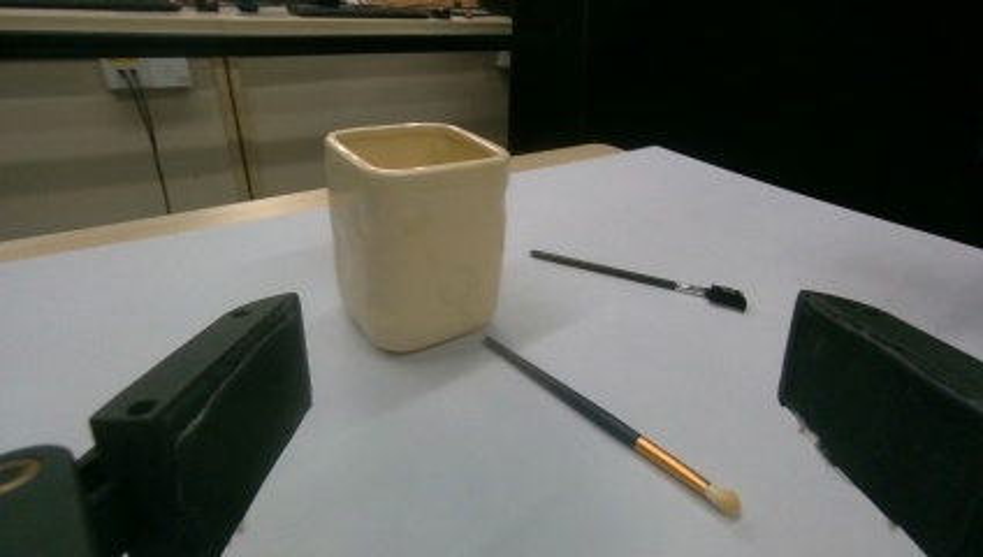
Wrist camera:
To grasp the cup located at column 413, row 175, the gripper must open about 4 in.
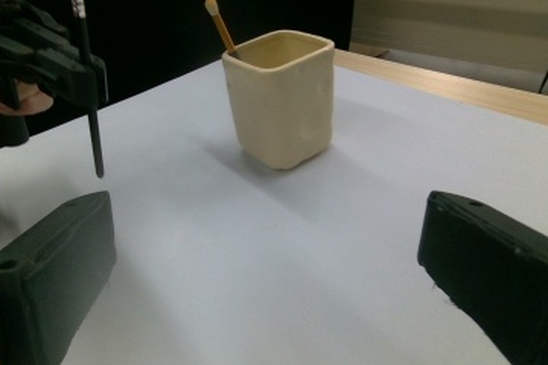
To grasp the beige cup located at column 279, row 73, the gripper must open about 4 in.
